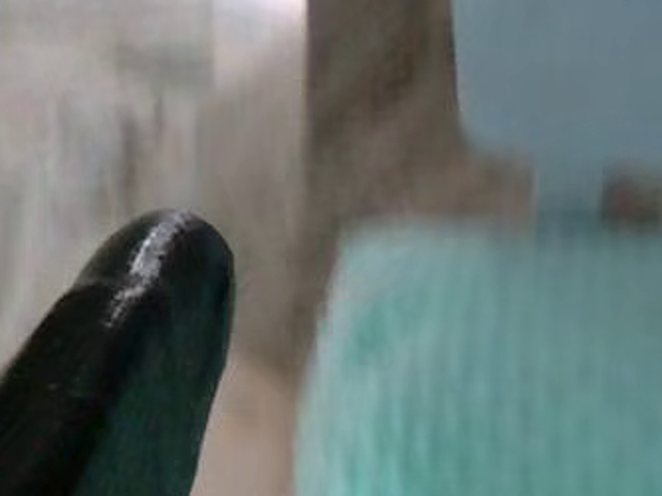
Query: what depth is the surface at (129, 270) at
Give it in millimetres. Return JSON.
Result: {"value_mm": 88}
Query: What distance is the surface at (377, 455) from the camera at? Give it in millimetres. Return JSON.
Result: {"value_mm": 407}
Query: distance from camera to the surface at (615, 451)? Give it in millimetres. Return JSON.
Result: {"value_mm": 383}
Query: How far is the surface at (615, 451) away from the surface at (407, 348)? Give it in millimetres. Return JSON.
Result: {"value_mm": 121}
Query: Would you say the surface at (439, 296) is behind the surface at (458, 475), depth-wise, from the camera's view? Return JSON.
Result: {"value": true}
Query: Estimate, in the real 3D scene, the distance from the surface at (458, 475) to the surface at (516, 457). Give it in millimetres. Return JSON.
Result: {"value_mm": 29}
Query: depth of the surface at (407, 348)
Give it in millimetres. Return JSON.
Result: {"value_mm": 442}
